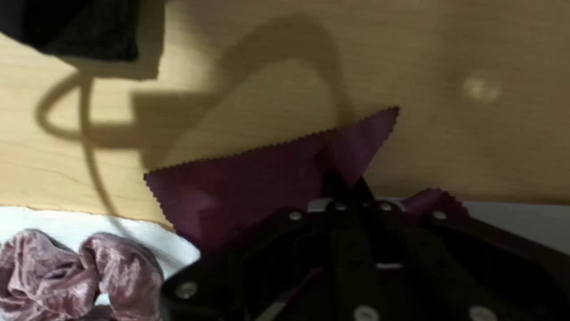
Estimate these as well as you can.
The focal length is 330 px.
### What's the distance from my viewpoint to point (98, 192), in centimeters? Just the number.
18.5

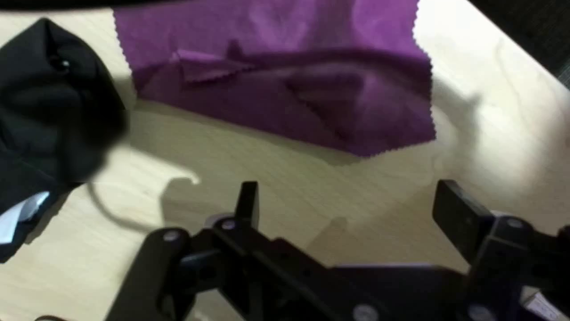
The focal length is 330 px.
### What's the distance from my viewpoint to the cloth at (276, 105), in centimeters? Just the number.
19.5

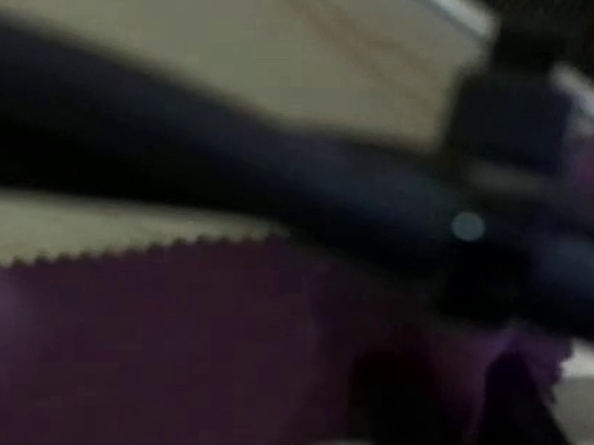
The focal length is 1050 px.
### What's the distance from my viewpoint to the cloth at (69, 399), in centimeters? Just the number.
17.4

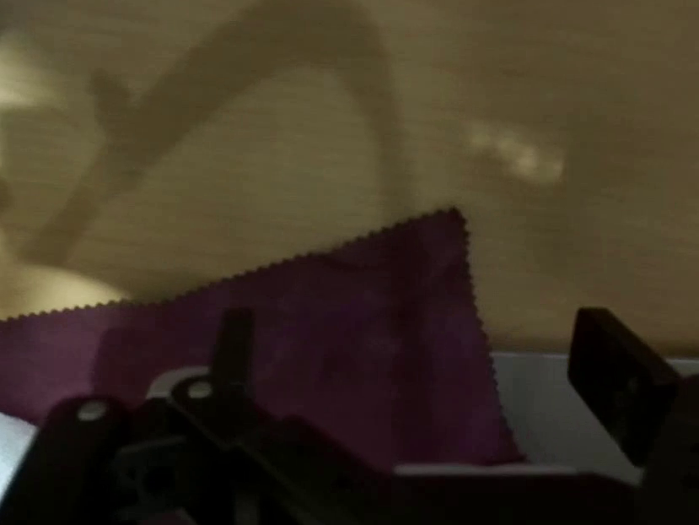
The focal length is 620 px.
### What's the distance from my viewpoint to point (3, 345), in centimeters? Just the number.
18.4

